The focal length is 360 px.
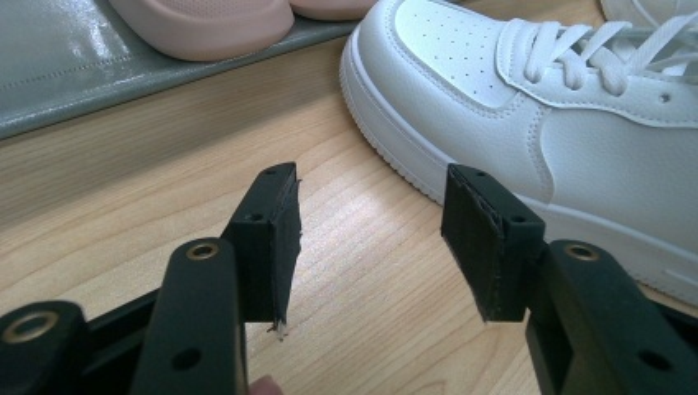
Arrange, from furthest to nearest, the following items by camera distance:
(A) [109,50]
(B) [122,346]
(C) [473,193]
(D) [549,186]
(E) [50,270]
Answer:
1. (A) [109,50]
2. (D) [549,186]
3. (E) [50,270]
4. (C) [473,193]
5. (B) [122,346]

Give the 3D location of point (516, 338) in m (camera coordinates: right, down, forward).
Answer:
(0.079, 0.066, 0.165)

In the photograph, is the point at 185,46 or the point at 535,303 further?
the point at 185,46

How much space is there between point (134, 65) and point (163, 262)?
0.114 meters

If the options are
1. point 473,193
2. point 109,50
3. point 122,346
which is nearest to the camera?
point 122,346

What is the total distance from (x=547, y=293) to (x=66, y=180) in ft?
0.615

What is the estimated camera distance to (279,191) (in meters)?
0.092

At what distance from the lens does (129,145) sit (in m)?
0.172

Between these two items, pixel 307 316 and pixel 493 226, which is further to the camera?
pixel 307 316

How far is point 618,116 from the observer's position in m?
0.150

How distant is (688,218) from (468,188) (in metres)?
0.130

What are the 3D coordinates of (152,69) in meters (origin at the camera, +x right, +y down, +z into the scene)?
(-0.105, -0.069, 0.191)

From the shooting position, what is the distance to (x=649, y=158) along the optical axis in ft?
0.494

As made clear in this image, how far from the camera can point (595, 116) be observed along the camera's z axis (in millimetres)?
153

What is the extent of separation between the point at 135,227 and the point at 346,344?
0.103m

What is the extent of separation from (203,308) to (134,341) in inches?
0.72

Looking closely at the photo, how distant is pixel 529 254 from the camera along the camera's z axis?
3.09 inches

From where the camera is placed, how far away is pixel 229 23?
180 mm

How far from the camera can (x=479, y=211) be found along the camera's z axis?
0.088 metres

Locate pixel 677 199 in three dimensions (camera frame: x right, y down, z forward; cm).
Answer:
(14.2, 0.1, 15.2)

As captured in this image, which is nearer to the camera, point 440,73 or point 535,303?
point 535,303

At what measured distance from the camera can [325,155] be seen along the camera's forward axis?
0.195 metres

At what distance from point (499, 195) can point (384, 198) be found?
0.332 feet
